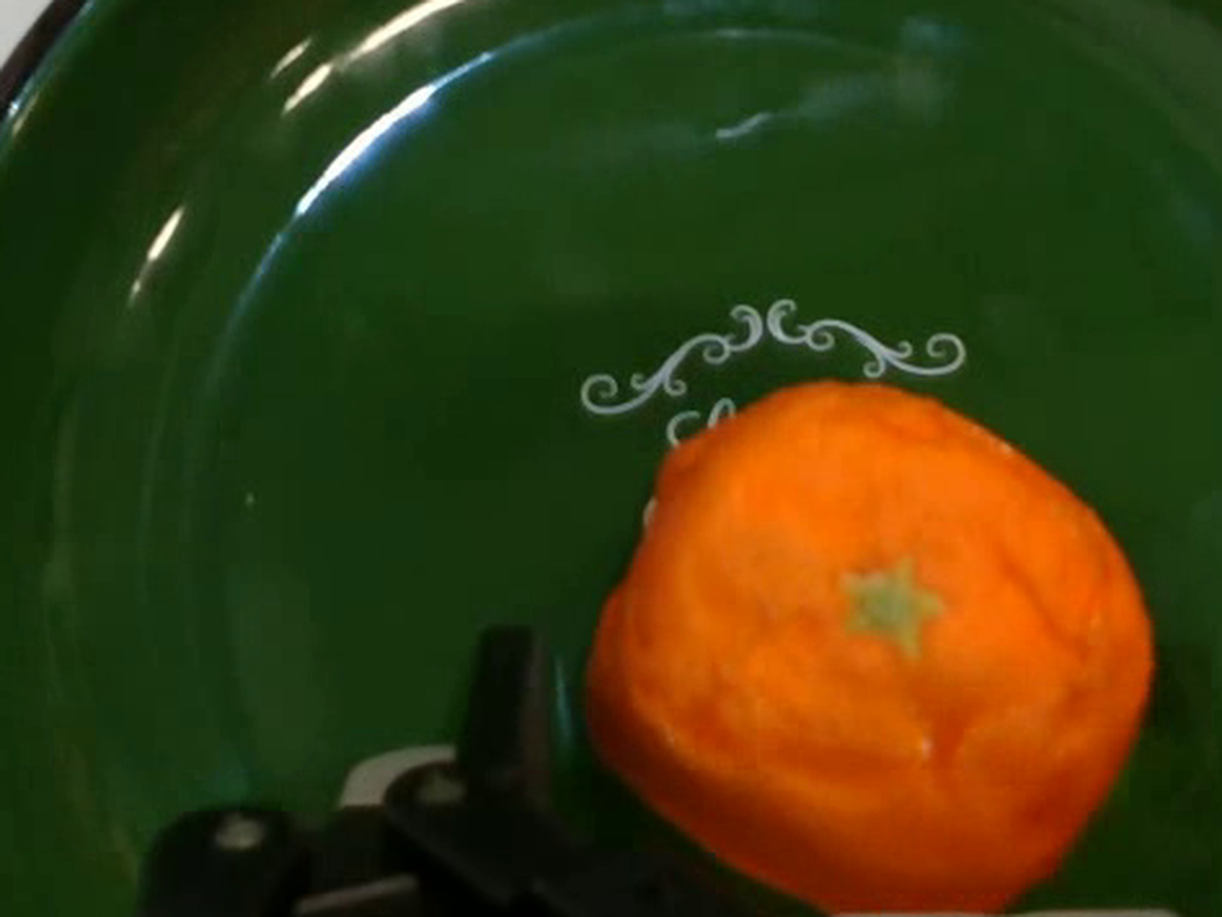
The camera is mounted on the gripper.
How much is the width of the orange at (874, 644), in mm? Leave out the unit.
57
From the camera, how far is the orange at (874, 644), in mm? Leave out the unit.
165
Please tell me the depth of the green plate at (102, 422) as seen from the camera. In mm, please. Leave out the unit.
215
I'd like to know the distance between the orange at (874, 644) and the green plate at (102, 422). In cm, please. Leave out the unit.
11.1
